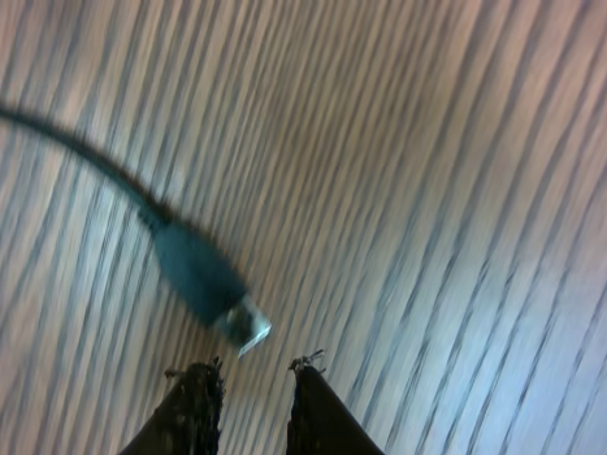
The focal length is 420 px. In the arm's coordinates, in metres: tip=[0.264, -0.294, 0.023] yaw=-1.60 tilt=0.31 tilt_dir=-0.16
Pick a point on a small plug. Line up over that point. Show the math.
Small plug: pixel (200, 273)
Going straight down, the gripper lands at: (256, 337)
Gap right in the image ≈ -0.016 m
Gap up in the image ≈ 0.020 m
Image right, in the arm's axes = (cos(yaw), sin(yaw)) = (cos(-1.60), sin(-1.60)) = (-0.029, -1.000)
Image up, in the arm's axes = (-sin(yaw), cos(yaw)) = (1.000, -0.029)
Move = gap right × image right + gap up × image up = -0.016 × (-0.029, -1.000) + 0.020 × (1.000, -0.029) = (0.020, 0.015) m
Target = tip + move = (0.264, -0.294) + (0.020, 0.015) = (0.284, -0.279) m
Distance to move = √(0.020² + 0.015²) = 0.025 m
Lined up before moving (within 0.02 m)? 0.025 ≥ 0.02, so no
